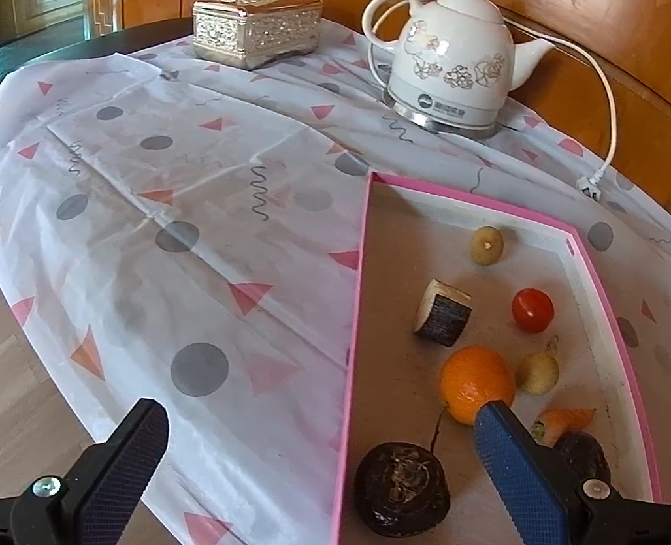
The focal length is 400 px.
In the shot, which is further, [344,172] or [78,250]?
[344,172]

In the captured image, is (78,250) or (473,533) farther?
(78,250)

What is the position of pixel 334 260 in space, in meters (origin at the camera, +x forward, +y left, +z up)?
(0.270, 0.001, 0.008)

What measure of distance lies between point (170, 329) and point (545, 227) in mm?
298

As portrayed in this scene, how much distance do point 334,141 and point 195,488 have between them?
1.019 feet

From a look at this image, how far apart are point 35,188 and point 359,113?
0.340m

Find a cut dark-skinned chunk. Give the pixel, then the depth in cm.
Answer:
(443,312), 21.2 cm

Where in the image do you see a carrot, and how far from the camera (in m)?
(566, 420), 0.186 m

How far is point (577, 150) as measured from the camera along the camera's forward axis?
1.521 feet

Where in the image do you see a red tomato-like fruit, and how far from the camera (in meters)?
[533, 311], 0.240 meters

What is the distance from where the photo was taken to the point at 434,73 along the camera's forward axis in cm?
40.8

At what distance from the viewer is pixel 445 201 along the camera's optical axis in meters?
0.307

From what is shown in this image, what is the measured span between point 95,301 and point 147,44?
0.566m

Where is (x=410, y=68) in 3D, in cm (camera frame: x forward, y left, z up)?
(42.5, -9.0, 24.1)

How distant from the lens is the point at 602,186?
1.515ft

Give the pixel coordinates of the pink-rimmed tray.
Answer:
(357, 291)

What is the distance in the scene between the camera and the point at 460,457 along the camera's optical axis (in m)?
0.184

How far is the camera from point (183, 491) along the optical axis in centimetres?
16.9

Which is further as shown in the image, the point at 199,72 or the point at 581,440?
the point at 199,72

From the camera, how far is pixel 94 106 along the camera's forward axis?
382 millimetres

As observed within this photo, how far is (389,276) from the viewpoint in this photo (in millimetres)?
262
